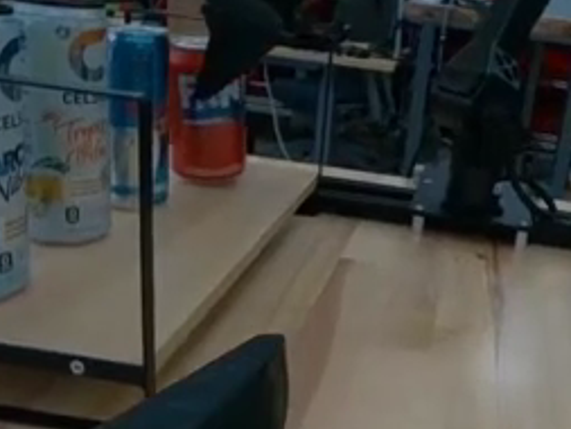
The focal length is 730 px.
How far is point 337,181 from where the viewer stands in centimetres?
80.3

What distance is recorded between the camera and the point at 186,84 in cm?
65.9

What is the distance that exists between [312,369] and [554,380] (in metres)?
0.16

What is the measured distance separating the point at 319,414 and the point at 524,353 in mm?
171

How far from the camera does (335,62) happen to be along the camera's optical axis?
2977 millimetres

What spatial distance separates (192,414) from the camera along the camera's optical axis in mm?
79

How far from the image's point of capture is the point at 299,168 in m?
0.76

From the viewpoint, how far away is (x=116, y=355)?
390 millimetres

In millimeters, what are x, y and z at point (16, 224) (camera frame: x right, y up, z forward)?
(-142, -6, 440)

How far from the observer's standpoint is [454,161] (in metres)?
0.73

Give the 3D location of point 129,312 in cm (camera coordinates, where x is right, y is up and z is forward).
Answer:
(-8.4, -5.6, 43.6)

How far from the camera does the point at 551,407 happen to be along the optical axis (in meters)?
0.43

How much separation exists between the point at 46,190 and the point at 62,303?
0.10 m

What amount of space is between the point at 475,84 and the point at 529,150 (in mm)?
119

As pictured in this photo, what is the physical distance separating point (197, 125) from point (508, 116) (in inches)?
11.52

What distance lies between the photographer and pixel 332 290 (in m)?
0.59

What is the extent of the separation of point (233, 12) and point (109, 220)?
172 mm

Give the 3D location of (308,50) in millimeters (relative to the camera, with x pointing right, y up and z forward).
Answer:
(110, 668, 3077)
